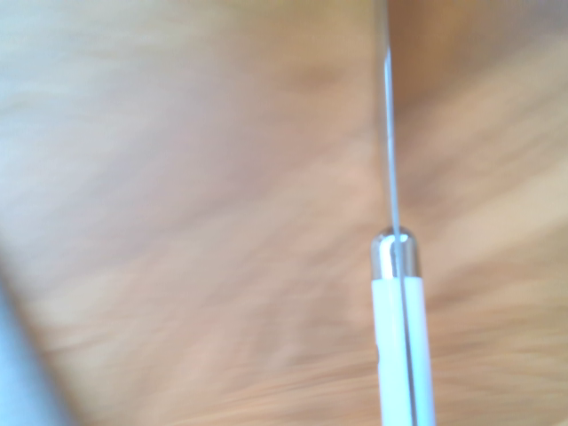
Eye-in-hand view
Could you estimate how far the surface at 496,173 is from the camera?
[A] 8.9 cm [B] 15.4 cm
[B] 15.4 cm
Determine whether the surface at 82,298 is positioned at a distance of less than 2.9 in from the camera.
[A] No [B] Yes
[A] No
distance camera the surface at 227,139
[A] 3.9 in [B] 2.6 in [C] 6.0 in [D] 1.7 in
[C] 6.0 in
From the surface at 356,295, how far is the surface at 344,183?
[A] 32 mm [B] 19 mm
[A] 32 mm
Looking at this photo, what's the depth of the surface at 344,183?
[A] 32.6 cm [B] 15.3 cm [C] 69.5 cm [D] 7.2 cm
[B] 15.3 cm
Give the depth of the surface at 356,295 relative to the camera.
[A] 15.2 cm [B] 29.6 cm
[A] 15.2 cm
